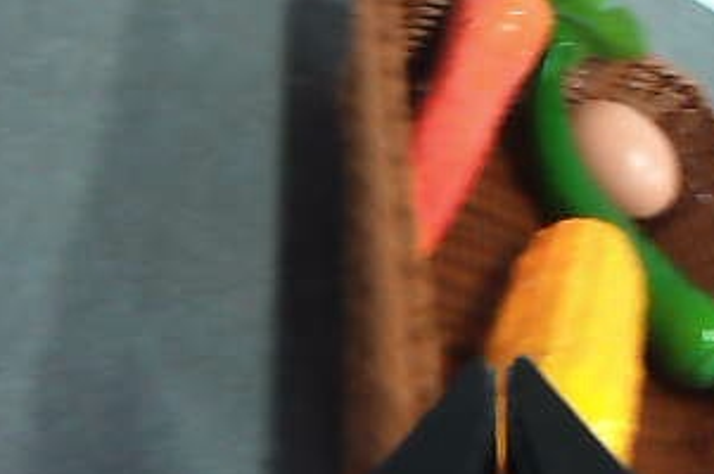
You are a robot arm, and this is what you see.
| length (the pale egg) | 57mm |
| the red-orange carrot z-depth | 385mm |
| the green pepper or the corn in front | the corn |
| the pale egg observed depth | 449mm |
